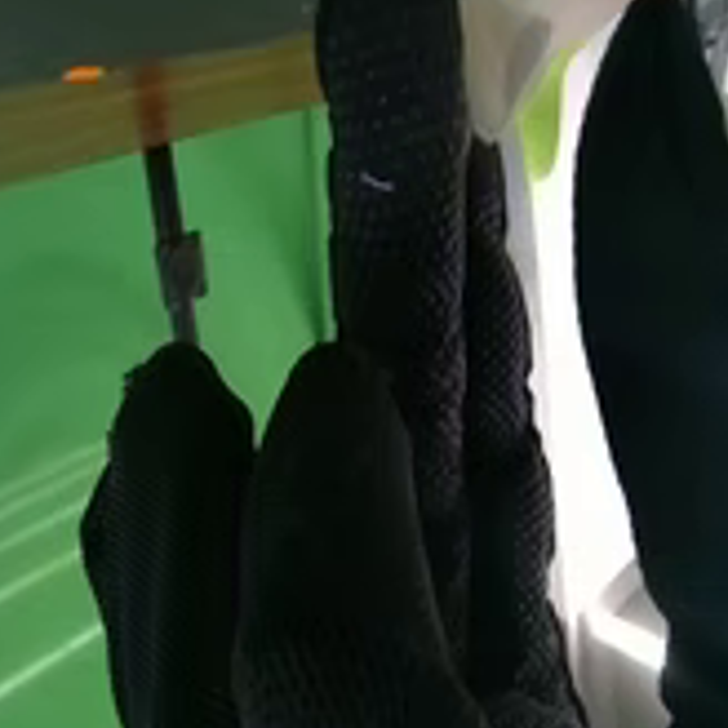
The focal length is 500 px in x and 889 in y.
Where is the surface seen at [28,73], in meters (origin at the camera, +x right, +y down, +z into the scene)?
(-0.155, -0.075, 0.226)

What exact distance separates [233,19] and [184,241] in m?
0.16

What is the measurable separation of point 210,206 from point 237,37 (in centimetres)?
93.1

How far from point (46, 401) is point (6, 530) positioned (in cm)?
17.0

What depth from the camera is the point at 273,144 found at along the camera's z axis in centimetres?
125.3

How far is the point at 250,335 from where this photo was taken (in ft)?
4.04

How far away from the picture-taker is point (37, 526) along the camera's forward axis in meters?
1.04

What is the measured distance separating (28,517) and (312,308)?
2.342 ft

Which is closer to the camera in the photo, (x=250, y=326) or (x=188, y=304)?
(x=188, y=304)

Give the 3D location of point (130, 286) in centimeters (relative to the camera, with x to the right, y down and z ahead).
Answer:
(-52.7, -9.8, 111.2)

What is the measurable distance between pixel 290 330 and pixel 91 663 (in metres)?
0.65

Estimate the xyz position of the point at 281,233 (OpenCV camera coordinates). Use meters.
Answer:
(-0.211, -0.187, 1.280)

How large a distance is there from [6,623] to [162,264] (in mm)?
932

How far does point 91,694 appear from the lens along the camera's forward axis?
109.6 cm

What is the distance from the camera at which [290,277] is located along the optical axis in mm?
1302

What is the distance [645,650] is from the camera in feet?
9.22

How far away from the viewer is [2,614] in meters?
1.00

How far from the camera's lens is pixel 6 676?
1.00 m

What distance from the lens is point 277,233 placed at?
126.9 cm
